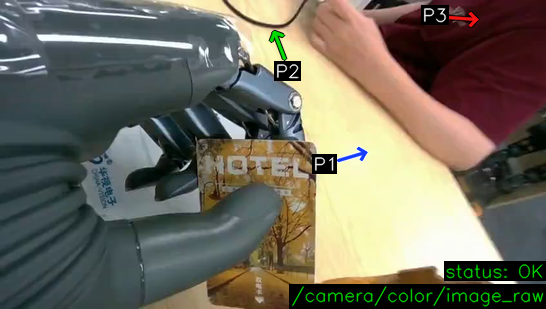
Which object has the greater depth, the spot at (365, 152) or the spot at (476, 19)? The spot at (476, 19).
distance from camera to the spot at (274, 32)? 393 mm.
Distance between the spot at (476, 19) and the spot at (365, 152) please 342 mm.
